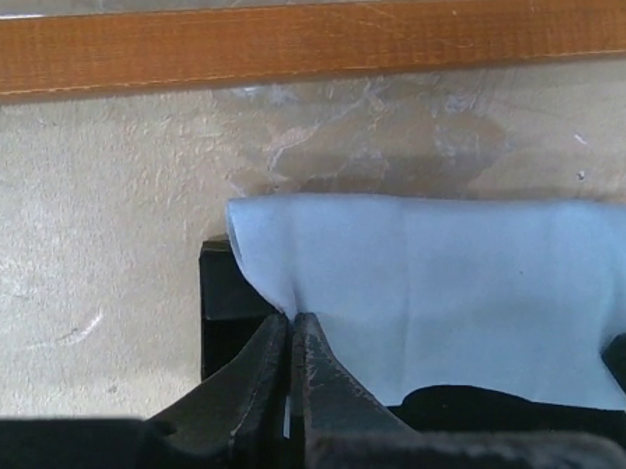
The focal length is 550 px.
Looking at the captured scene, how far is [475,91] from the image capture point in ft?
0.624

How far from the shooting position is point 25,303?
0.553 feet

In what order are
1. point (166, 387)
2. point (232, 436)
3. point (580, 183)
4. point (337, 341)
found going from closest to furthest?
point (232, 436) < point (337, 341) < point (166, 387) < point (580, 183)

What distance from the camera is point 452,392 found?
0.168 metres

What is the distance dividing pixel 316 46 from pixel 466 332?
9.5 cm

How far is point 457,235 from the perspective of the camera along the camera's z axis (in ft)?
0.533

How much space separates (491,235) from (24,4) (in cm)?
15.6

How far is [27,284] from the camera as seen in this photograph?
168mm

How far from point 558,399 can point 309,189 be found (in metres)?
0.104

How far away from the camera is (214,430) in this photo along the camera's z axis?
7.2 cm

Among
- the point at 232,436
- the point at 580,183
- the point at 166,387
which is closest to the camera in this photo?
the point at 232,436

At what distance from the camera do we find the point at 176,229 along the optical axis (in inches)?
6.90

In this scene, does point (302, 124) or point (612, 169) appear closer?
point (302, 124)

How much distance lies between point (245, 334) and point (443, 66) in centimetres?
9.8

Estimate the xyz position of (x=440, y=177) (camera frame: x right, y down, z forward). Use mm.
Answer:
(45, -20, 190)

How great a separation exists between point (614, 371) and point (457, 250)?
0.201ft

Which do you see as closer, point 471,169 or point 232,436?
point 232,436

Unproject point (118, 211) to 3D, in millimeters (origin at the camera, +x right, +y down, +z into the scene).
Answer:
(-61, -7, 171)

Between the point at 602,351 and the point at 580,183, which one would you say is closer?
the point at 602,351

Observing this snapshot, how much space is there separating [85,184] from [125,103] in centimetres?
2.8

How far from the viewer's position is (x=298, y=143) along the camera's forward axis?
7.09 inches

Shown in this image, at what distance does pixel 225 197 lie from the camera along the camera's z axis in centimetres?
17.7

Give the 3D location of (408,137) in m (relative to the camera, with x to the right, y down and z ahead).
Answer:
(0.033, -0.033, 0.187)
